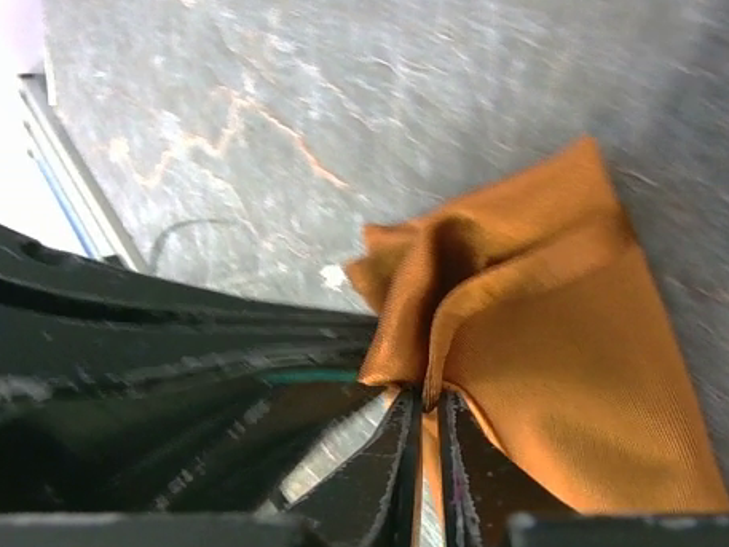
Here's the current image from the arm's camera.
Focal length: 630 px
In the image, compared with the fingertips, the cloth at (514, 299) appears higher.
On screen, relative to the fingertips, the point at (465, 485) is lower.
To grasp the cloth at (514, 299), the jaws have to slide right.
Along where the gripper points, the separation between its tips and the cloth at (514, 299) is 1.7 centimetres.
